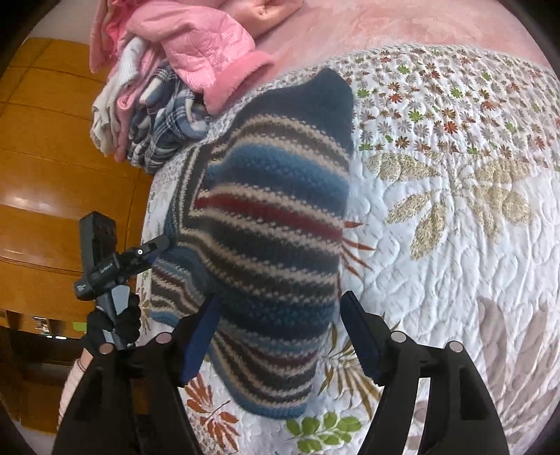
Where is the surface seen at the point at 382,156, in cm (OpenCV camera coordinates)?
(8.9, -7.1, 16.2)

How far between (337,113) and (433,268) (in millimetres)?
133

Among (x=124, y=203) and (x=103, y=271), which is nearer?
(x=103, y=271)

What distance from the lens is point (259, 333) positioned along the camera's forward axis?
13.4 centimetres

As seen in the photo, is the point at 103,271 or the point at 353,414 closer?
the point at 353,414

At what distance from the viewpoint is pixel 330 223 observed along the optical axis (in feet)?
0.464

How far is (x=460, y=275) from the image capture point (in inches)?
4.32

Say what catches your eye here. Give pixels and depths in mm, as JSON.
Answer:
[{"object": "striped sweater", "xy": [266, 228], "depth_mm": 132}, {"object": "quilt", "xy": [455, 245], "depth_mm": 115}]

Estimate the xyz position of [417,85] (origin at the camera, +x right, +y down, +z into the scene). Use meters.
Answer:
(0.134, -0.150, 0.138)

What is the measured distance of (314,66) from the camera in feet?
0.745

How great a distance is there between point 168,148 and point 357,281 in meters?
0.484

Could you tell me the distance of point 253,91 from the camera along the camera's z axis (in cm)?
30.6

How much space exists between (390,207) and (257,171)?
0.106m

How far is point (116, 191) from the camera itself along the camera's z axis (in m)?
1.260

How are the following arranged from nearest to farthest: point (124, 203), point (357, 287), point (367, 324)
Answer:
point (367, 324), point (357, 287), point (124, 203)

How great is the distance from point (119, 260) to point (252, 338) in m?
0.176

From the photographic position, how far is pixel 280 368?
0.130m

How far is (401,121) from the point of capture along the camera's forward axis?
0.149 m
